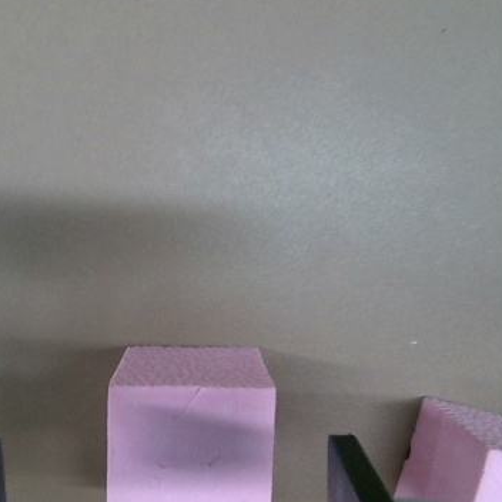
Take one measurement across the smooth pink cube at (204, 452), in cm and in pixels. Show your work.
Real size ≈ 5.8 cm
Endpoints: (107, 451), (272, 453)
Size in pixels = √((272 - 107)² + (453 - 451)²) = 165 px
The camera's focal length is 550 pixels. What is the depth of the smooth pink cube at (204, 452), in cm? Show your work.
Depth = focal length × real size / size in pixels = 550 × 5.8 / 165 = 19.3 cm
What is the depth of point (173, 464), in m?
0.20
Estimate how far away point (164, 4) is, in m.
0.24
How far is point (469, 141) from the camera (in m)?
0.24
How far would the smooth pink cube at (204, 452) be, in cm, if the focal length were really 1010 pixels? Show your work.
Depth = focal length × real size / size in pixels = 1010 × 5.8 / 165 = 35.5 cm
